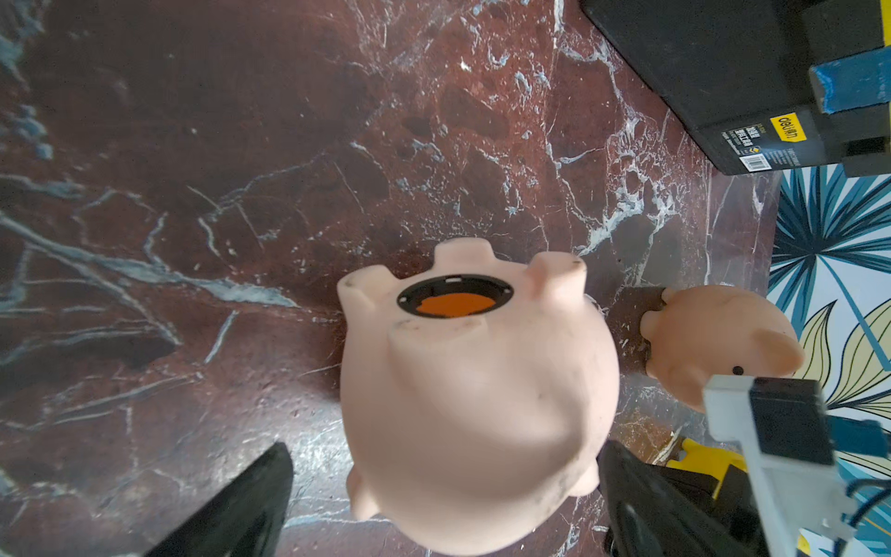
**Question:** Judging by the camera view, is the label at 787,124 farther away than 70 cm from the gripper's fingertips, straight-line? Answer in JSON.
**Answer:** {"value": false}

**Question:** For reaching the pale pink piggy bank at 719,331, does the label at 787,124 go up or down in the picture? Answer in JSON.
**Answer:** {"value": "down"}

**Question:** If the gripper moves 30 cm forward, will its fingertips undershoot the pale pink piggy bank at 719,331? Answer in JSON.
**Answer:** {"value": false}

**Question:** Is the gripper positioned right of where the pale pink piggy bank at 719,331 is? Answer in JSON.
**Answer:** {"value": false}

